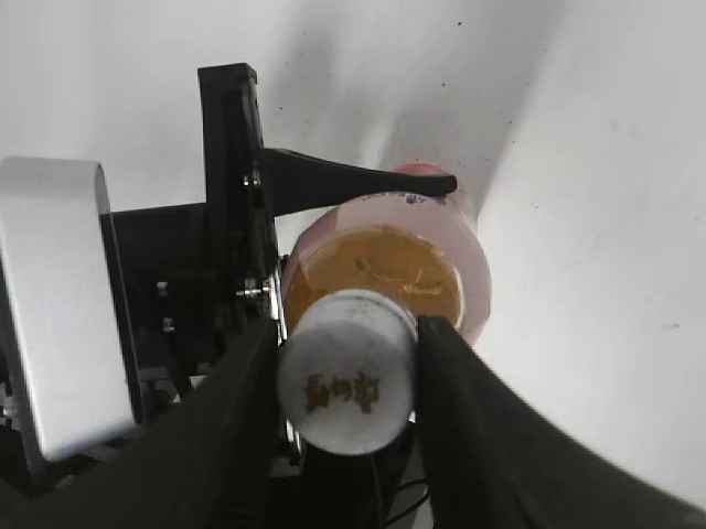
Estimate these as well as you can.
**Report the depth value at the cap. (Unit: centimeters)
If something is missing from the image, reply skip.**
9.9

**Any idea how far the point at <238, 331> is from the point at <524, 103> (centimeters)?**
19.9

